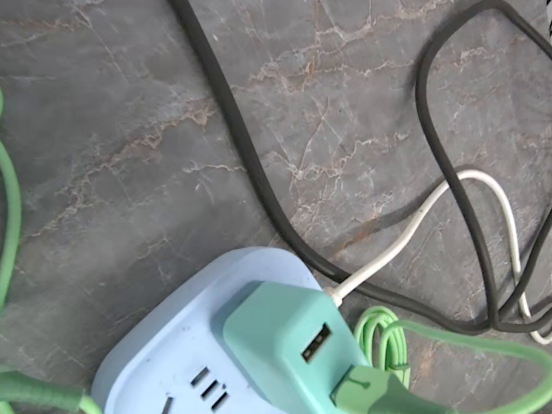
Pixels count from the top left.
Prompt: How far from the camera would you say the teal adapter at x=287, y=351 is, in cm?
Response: 11.4cm

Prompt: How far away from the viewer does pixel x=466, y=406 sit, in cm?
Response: 27.8cm

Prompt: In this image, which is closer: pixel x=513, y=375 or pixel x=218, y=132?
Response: pixel x=218, y=132

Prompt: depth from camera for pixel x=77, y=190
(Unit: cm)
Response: 16.0cm

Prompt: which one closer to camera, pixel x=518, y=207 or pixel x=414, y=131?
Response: pixel x=414, y=131

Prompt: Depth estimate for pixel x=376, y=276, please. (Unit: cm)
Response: 23.7cm

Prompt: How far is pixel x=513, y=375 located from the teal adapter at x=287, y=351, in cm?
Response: 29.8cm

